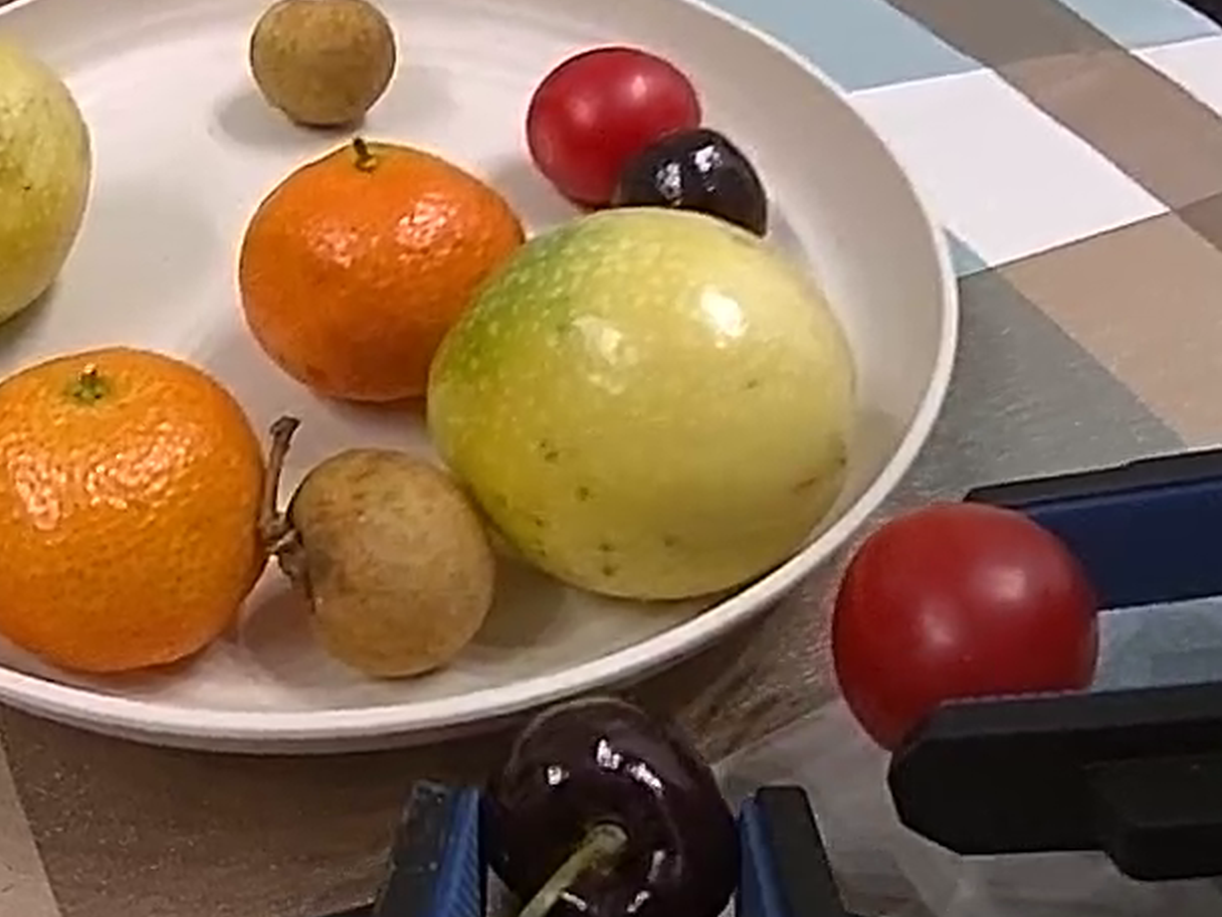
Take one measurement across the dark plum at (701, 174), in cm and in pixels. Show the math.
Real span ≈ 3.0 cm
Edges: (631, 160), (762, 187)
Span in pixels = √((762 − 631)² + (187 − 160)²) = 134 px
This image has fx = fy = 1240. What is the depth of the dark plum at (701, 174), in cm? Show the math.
Depth = focal length × real span / span in pixels = 1240 × 3.0 / 134 = 27.8 cm
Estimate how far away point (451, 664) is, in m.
0.20
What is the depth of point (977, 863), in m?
0.19
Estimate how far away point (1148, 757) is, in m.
0.12
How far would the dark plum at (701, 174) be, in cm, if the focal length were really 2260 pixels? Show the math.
Depth = focal length × real span / span in pixels = 2260 × 3.0 / 134 = 50.6 cm
